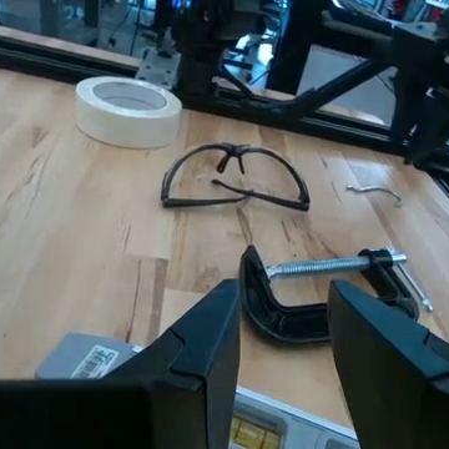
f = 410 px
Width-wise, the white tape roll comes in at 10.8 centimetres.
